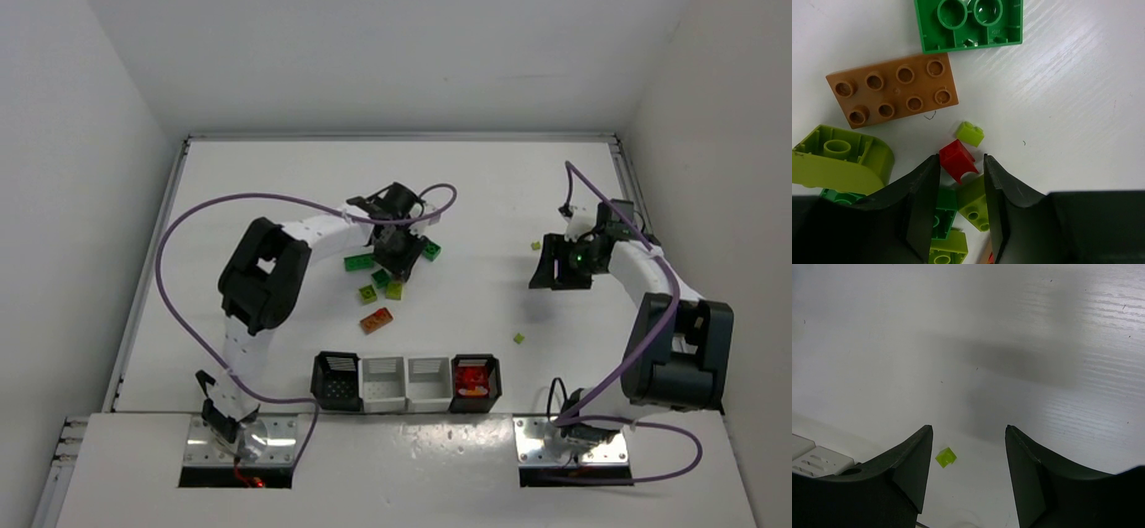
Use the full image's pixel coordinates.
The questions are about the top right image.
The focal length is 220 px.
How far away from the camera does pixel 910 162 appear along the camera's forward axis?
5.87 inches

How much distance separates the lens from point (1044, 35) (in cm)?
12.4

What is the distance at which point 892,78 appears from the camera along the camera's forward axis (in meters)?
0.113

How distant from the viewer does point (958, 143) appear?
0.142m

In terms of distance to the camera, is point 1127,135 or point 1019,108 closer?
point 1019,108

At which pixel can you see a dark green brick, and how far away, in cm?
(968, 22), 10.4 cm

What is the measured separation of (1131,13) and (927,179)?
0.151 meters

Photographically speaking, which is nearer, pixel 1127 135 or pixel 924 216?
pixel 924 216

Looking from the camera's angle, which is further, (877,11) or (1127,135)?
(1127,135)

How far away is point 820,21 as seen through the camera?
10.5 cm

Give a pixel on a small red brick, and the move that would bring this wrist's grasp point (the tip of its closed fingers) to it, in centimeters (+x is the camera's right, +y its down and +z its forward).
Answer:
[956,159], offset (-0.2, -0.1, -0.9)

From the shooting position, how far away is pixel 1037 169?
170mm

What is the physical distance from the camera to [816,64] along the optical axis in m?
0.113

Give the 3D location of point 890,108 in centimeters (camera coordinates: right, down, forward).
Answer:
(-4.4, -1.3, 12.0)

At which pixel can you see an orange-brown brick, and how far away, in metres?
[891,97], 0.117 metres

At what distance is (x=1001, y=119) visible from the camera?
0.145 metres

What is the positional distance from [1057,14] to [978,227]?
149 mm

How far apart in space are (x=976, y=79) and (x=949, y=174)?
71 mm

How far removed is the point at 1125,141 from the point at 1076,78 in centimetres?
7.6

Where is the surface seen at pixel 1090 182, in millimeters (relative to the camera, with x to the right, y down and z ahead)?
(104, 44, 186)
